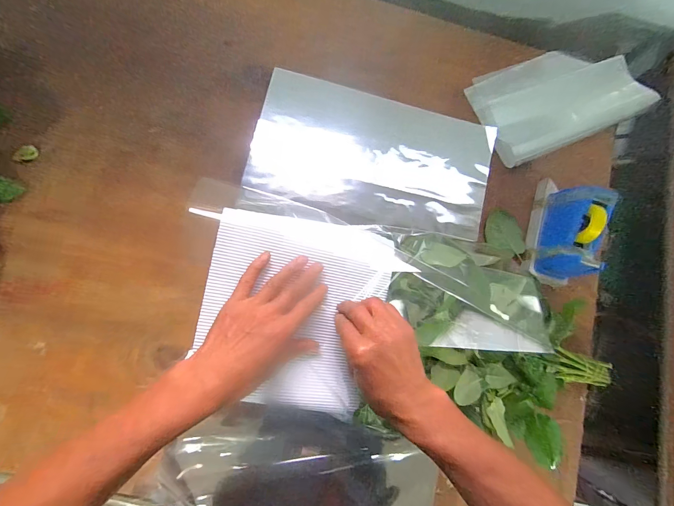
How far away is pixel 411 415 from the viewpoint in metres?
0.294

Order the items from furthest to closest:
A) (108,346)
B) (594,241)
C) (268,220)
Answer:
1. (108,346)
2. (594,241)
3. (268,220)

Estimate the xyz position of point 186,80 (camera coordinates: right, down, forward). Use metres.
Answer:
(-0.259, -0.299, 0.599)

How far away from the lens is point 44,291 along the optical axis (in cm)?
52.2

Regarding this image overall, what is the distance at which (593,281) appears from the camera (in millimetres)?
539

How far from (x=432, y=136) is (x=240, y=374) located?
1.668 ft

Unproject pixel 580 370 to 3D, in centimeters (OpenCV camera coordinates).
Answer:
(38.8, 18.7, 49.6)

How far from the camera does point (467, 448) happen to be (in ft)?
0.899

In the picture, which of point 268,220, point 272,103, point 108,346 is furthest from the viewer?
point 272,103

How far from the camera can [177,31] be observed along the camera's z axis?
60.5cm

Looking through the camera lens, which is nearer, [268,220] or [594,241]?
[268,220]

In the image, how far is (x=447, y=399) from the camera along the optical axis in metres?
0.307

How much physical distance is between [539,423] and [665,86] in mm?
684

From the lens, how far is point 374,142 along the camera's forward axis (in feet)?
1.951

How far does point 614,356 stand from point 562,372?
1.938ft

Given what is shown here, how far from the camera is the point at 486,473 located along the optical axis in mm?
271

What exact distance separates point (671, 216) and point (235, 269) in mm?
717

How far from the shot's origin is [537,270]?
0.521 metres

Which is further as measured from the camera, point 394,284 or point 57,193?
point 57,193

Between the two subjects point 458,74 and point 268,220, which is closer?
point 268,220

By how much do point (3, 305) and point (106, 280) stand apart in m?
0.137

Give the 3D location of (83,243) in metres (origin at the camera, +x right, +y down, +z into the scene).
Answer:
(-0.400, -0.014, 0.541)

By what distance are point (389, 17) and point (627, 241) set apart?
33.60 inches
